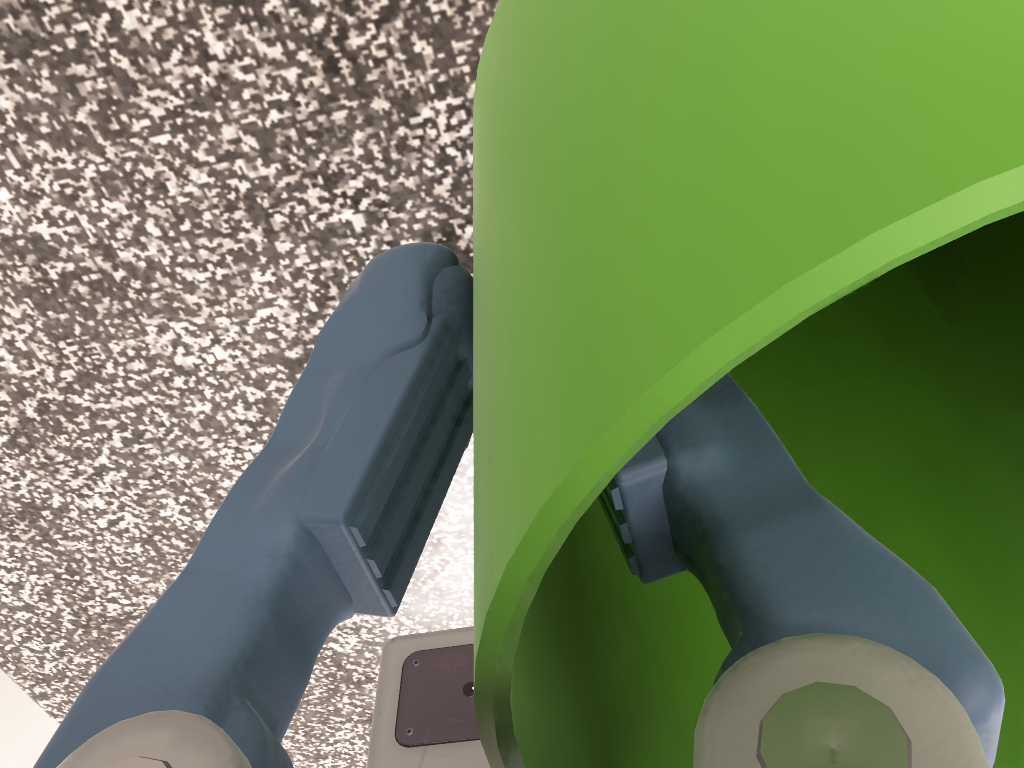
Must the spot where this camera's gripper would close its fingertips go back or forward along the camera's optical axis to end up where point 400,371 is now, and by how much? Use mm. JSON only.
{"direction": "back", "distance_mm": 19}

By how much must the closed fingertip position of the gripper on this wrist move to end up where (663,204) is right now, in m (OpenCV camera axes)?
(0.010, -0.001, -0.062)

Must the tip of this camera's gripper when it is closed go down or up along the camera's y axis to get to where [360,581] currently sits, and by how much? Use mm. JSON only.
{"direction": "down", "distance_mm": 30}

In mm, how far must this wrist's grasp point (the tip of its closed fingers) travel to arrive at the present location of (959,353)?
65

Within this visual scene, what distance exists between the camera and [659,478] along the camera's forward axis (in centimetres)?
8.6

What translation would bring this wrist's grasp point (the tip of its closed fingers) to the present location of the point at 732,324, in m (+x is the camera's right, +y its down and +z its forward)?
(0.012, 0.008, -0.074)

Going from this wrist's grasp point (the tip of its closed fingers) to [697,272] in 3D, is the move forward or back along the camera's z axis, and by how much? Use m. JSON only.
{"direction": "back", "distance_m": 0.069}

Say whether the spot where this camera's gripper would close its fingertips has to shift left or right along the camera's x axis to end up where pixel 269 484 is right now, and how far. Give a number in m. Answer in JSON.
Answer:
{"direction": "left", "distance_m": 0.023}

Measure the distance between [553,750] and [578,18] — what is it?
6.7cm

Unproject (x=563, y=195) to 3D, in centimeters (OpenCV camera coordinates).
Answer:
(0.4, -1.4, 7.5)

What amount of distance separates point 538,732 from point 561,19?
0.068 meters

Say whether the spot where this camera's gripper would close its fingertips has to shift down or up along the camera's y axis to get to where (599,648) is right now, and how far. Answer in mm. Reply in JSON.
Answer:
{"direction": "down", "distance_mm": 38}

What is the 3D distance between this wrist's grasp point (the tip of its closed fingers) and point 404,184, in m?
0.479

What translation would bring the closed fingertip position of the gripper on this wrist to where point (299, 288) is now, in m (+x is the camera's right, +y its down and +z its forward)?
(-0.137, -0.051, 0.514)

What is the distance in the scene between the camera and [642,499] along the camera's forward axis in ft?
0.287

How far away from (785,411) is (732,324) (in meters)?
0.102

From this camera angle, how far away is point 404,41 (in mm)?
528

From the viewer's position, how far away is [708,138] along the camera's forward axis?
62mm

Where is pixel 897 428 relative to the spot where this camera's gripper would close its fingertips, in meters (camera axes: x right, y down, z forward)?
(0.055, 0.017, 0.015)

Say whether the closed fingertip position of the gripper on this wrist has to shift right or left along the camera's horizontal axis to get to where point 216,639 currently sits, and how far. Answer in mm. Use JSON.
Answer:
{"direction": "left", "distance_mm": 24}
